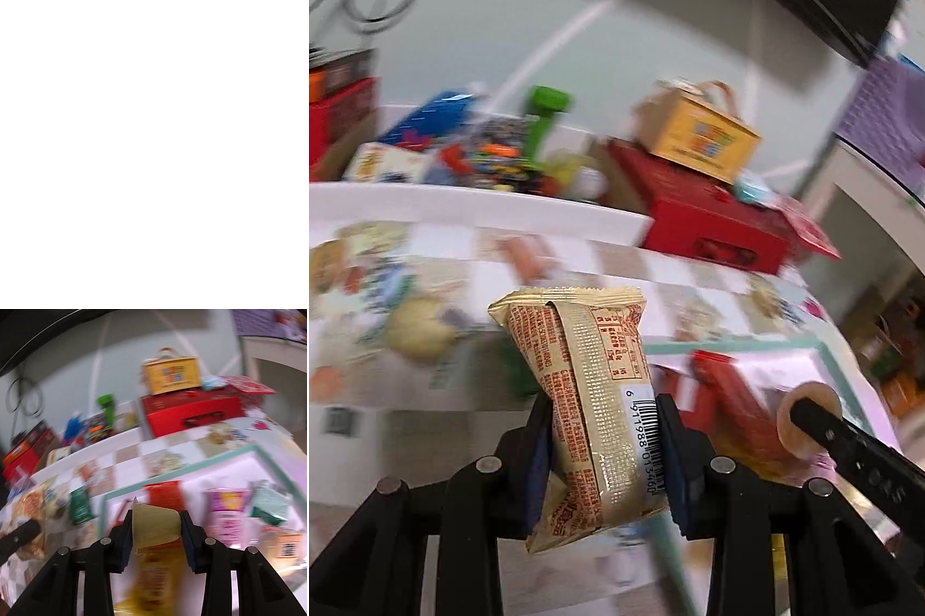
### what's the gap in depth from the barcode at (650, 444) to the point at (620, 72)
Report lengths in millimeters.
406

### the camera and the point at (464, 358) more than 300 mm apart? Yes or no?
no

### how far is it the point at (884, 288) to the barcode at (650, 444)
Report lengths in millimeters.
2038

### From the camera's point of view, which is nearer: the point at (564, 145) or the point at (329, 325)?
point at (329, 325)

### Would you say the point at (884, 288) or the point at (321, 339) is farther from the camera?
point at (884, 288)

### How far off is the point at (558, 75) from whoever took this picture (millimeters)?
486

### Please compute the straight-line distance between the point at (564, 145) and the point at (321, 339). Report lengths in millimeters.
538

